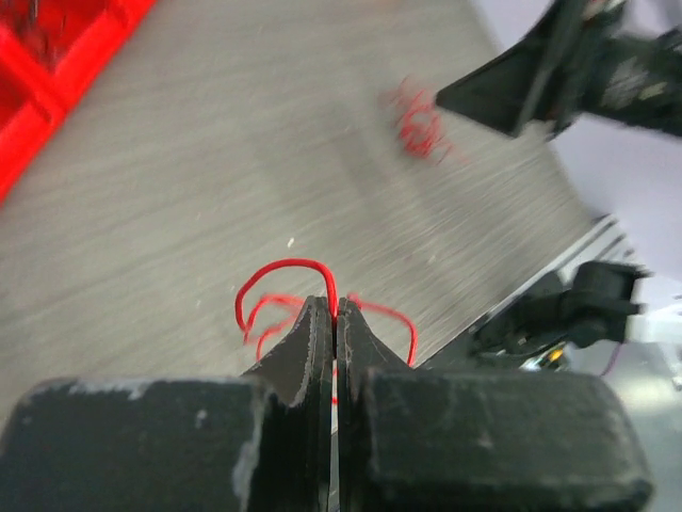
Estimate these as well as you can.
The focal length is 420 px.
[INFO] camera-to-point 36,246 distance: 338 mm.
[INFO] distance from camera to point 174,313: 373 mm.
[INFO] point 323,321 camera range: 118 mm.
